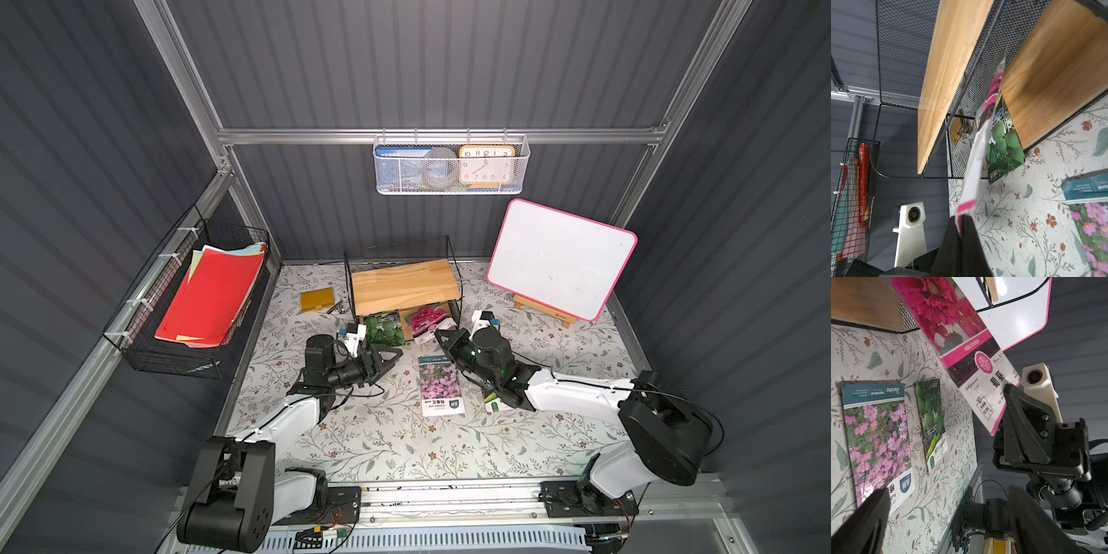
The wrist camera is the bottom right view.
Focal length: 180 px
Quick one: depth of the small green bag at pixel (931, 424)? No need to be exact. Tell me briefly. Somewhere near 38 centimeters.
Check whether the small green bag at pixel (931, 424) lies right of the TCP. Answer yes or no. No
